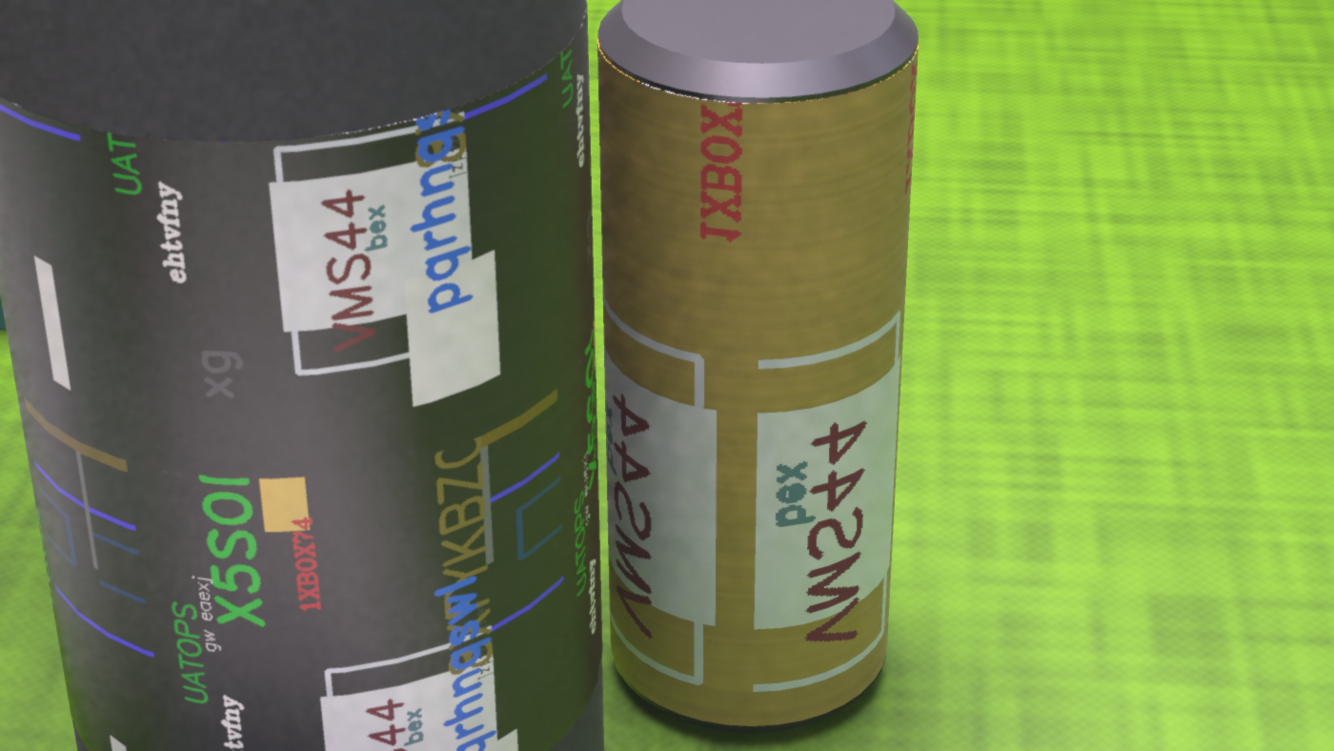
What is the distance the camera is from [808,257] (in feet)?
1.287

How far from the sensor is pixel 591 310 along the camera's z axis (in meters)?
0.364

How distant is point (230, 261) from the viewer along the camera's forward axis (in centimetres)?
31.4

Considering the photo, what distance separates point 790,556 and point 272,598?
0.111 meters

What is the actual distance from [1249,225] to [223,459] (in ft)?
1.189

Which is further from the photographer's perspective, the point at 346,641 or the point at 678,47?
the point at 678,47

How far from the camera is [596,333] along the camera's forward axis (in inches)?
22.63

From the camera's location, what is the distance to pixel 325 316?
320 millimetres

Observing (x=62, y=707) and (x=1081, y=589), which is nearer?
(x=62, y=707)

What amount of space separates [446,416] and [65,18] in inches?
2.96

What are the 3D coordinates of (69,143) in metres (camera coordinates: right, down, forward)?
(-0.077, -0.030, 0.312)

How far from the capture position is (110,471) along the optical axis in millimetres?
339

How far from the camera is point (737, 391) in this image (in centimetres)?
40.4

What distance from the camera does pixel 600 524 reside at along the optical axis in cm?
50.5

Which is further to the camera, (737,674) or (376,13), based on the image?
(737,674)

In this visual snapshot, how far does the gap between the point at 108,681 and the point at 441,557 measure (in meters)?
0.059

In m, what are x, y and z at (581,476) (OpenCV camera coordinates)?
(-0.013, 0.015, 0.368)

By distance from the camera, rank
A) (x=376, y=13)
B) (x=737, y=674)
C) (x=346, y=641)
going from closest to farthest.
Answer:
1. (x=376, y=13)
2. (x=346, y=641)
3. (x=737, y=674)

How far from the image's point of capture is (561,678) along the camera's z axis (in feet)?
1.238

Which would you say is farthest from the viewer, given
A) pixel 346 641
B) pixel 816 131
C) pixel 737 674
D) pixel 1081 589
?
pixel 1081 589

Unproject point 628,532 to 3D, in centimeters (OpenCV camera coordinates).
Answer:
(-0.7, 2.8, 43.4)

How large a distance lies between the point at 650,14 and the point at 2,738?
0.182m

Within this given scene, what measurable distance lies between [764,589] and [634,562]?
26 millimetres
